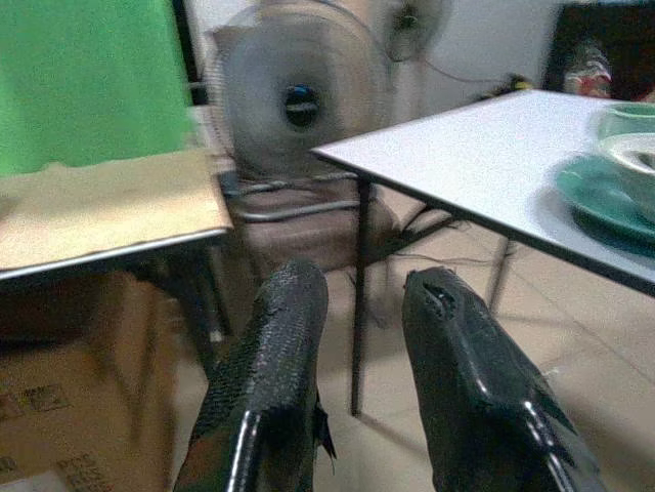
Of the surface at (230,391) and the surface at (367,197), which sits deeper in the scene? Answer in JSON.
=> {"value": "surface at (367,197)"}
Of the surface at (374,97) and the surface at (322,286), which lies nearer to the camera? Answer in JSON.
=> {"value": "surface at (322,286)"}
Give an estimate of the distance between the surface at (322,286) and the surface at (161,441). (Unit: mm) Answer in JSON.
=> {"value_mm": 1038}
Depth of the surface at (59,157) from the viewer, in mm? Answer in JSON.
=> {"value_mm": 671}
